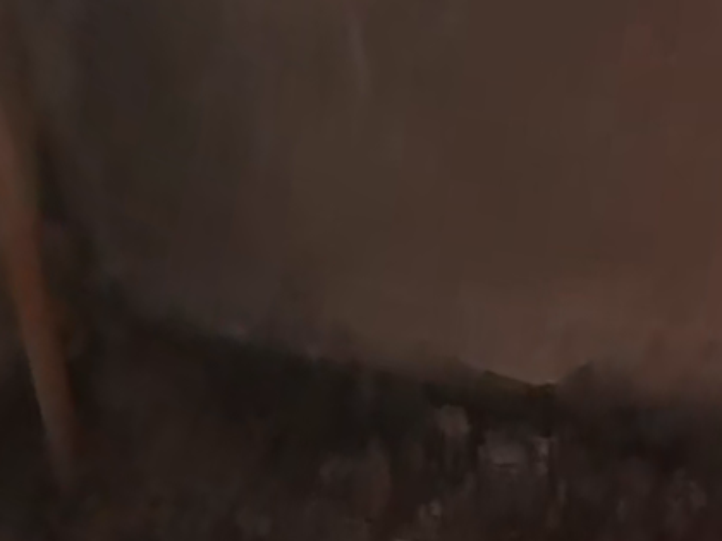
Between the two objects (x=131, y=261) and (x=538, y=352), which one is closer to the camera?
(x=538, y=352)

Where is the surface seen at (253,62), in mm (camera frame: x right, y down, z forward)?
(-88, -170, 918)

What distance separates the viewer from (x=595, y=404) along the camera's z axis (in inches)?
34.44

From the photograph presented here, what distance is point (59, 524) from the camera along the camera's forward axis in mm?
917

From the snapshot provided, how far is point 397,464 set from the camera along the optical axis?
2.940 ft

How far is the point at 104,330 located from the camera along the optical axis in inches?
39.94

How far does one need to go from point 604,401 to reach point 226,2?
435 mm

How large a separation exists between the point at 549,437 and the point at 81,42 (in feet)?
1.65

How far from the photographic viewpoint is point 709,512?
2.638ft

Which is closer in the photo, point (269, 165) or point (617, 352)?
point (617, 352)

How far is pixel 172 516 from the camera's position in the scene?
900 millimetres

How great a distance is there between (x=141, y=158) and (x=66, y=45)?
0.360 feet

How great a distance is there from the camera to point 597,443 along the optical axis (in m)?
0.87

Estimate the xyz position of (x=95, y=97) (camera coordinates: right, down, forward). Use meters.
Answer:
(-0.223, -0.145, 0.936)

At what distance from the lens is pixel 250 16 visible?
0.90 metres

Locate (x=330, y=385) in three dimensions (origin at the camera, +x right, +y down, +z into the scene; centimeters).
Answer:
(-2.6, 10.0, 96.1)

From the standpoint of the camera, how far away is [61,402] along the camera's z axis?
2.948 ft

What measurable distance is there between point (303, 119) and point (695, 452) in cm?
41.6

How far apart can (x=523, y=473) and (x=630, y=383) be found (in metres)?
0.11

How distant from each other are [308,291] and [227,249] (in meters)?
0.08
